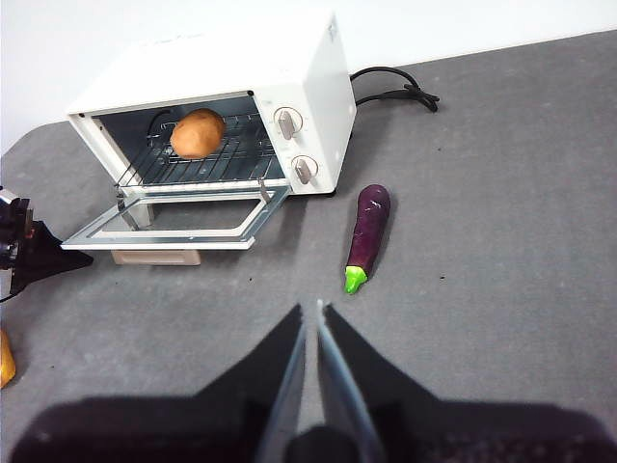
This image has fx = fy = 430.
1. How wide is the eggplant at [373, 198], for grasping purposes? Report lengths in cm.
3.6 cm
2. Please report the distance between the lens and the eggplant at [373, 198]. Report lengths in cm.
56.9 cm
